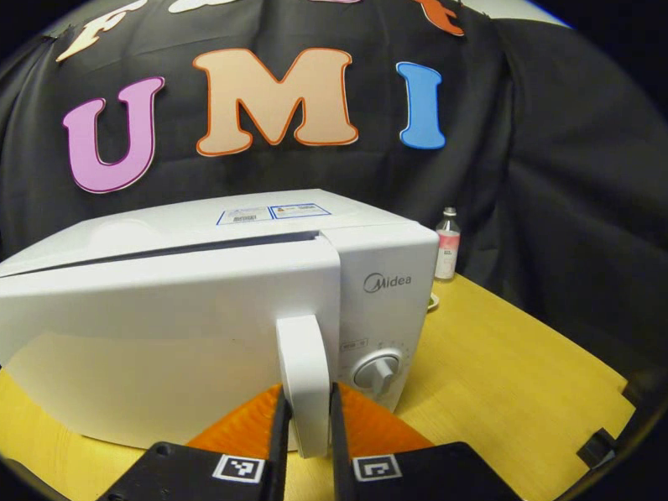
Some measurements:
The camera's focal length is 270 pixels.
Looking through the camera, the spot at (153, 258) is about 11.5 centimeters away.
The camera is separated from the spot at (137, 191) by 43.5 centimeters.
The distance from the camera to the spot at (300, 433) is 11.8 centimeters.
